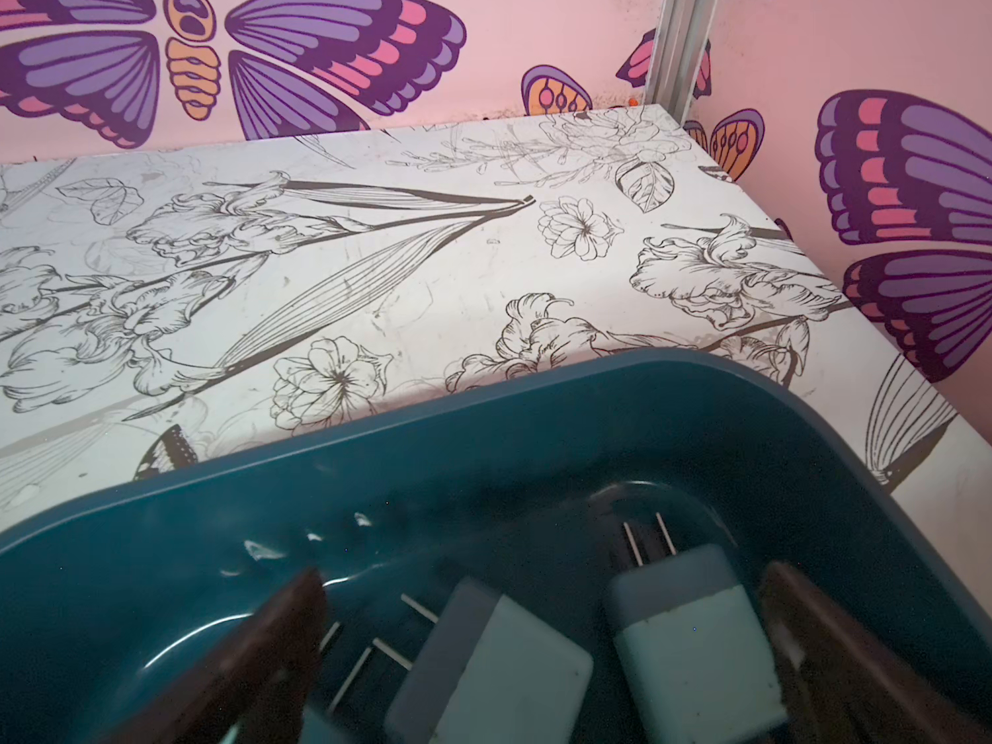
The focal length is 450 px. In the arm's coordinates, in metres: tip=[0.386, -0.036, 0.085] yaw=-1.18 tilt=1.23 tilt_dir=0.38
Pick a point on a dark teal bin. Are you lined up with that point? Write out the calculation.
Dark teal bin: at (477, 483)
Going straight down, the gripper lands at: (542, 650)
Gap right in the image ≈ -0.024 m
Gap up in the image ≈ 0.047 m
Image right, in the arm's axes = (cos(yaw), sin(yaw)) = (cos(-1.18), sin(-1.18)) = (0.381, -0.925)
Image up, in the arm's axes = (-sin(yaw), cos(yaw)) = (0.925, 0.381)
Move = gap right · image right + gap up · image up = -0.024 · (0.381, -0.925) + 0.047 · (0.925, 0.381) = (0.034, 0.040) m
New position = tip + move = (0.386, -0.036) + (0.034, 0.040) = (0.420, 0.004) m
Length of the move = √(0.034² + 0.040²) = 0.052 m
Lined up (within 0.02 m)? 0.052 ≥ 0.02, so no
